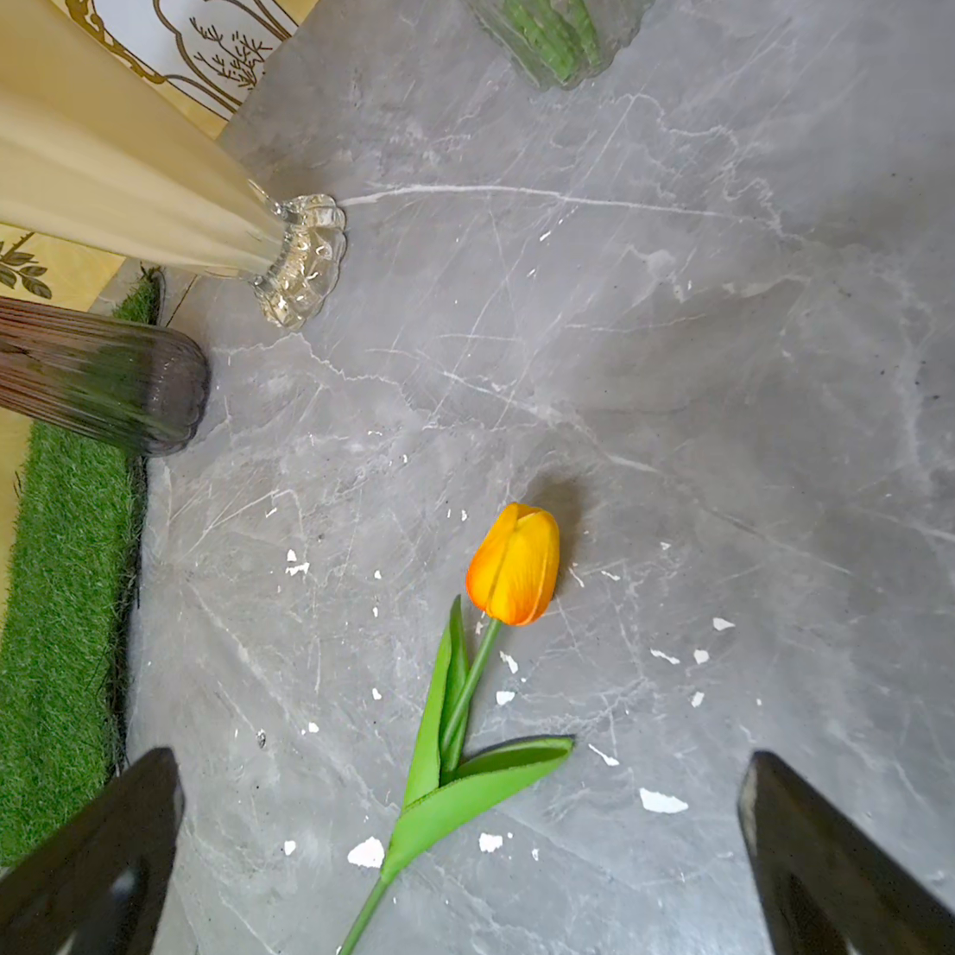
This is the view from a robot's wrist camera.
Query: What's the grasp width for the orange tulip? Measure in cm.
Result: Width-wise, the orange tulip comes in at 3.2 cm.
Query: From the camera, how far is the orange tulip? Measure in cm.
Result: The distance between the lens and the orange tulip is 22.8 cm.
